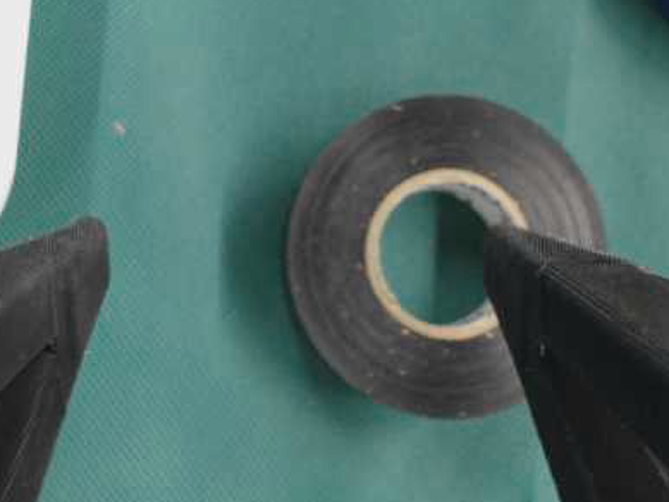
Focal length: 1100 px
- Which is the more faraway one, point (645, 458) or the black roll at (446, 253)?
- the black roll at (446, 253)
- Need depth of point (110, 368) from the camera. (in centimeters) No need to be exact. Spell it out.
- twenty-four centimetres
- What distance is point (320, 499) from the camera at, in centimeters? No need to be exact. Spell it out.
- twenty-five centimetres
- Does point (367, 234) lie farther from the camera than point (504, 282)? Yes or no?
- yes
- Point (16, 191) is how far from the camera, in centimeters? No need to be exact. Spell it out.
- twenty-four centimetres
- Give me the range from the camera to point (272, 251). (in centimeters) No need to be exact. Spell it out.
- twenty-five centimetres
